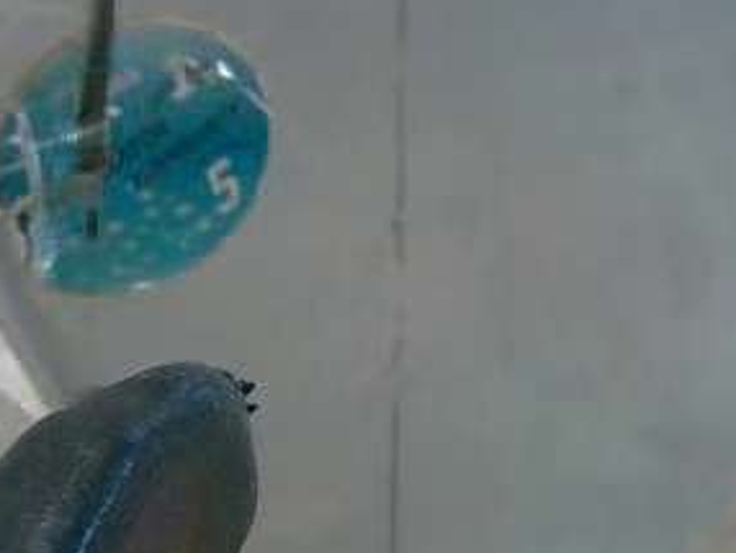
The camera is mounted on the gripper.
[request] Jaw opening for the round blue sticker in cm?
[reply] 7.6 cm
